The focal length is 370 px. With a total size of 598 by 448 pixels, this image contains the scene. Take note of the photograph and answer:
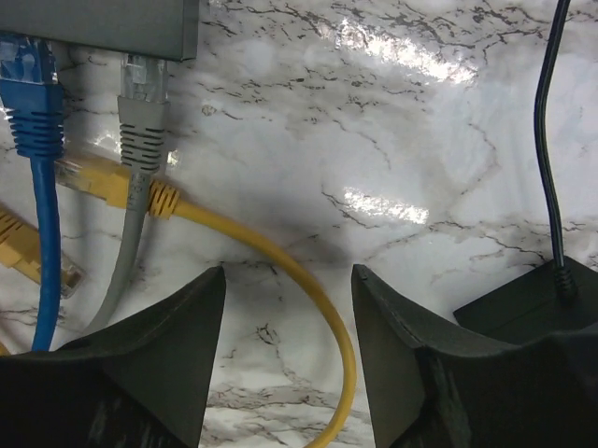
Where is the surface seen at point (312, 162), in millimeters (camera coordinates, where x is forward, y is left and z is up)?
(136, -4, 23)

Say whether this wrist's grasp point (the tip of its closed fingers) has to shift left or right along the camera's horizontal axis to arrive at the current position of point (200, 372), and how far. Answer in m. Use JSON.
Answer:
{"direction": "left", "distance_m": 0.025}

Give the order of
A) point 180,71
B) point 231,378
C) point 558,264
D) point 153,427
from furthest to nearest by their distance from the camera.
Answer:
point 231,378, point 558,264, point 180,71, point 153,427

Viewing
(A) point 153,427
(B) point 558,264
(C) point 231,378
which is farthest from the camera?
(C) point 231,378

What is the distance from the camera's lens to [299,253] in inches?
5.98

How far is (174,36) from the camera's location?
91mm

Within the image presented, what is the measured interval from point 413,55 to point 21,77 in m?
0.118

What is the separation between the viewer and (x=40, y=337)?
13.5cm

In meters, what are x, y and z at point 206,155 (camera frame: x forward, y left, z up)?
(0.130, 0.034, 0.025)

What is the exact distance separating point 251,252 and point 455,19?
0.361ft

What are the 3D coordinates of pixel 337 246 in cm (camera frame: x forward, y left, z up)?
(15.2, -1.5, -0.9)

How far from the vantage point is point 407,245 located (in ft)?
0.511

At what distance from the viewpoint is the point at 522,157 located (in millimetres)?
143

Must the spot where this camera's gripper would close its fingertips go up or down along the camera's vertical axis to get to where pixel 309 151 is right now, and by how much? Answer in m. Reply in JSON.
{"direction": "up", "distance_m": 0.047}

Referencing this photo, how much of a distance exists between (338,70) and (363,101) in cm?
1.4

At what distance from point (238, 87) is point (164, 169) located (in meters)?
0.039

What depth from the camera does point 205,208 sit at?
0.456 ft

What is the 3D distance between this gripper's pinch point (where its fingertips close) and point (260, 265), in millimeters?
12

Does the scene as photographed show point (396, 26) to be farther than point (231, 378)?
No

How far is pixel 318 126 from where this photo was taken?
130 millimetres

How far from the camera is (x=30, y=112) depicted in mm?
102

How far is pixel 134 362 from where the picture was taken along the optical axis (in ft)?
0.227

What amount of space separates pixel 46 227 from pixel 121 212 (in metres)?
0.024

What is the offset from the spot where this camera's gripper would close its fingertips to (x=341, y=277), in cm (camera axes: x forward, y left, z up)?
(1.0, -2.3, -0.3)

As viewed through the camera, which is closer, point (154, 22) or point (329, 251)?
point (154, 22)

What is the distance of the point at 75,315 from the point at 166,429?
0.311 ft

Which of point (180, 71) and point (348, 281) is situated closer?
point (180, 71)
